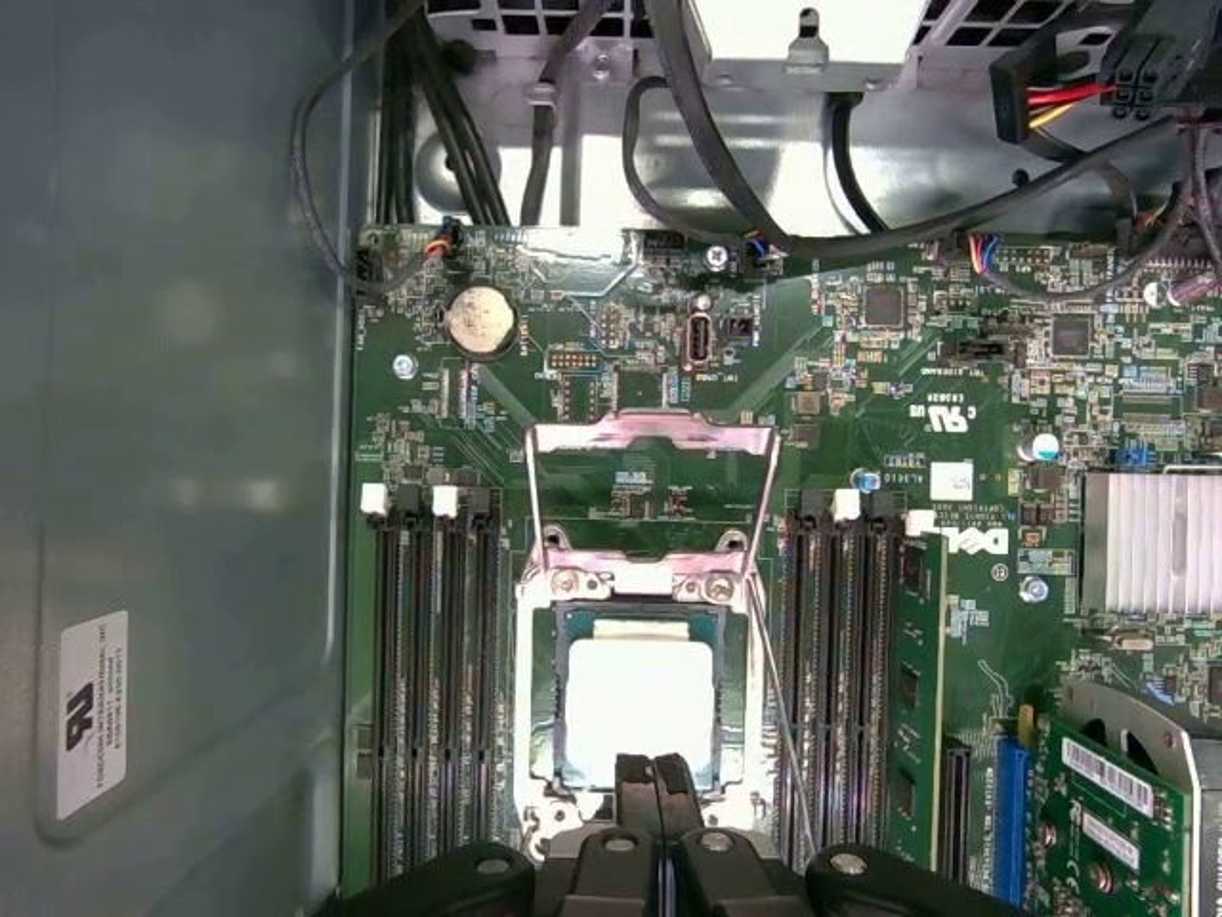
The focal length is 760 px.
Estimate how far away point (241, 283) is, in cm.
17.0
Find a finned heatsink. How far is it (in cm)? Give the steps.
Position in the image: (1152, 541)
Endpoints: (1152, 612), (1154, 474)
Size in pixels = sqrt((1154 - 1152)^2 + (612 - 474)^2) = 138 px
Actual size ≈ 4.1 cm
Distance = focal length * actual size / size in pixels = 760 * 4.1 / 138 = 22.6 cm
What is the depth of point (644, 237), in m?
0.231
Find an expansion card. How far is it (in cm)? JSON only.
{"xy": [1117, 803], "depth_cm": 18.0}
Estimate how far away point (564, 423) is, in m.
0.234
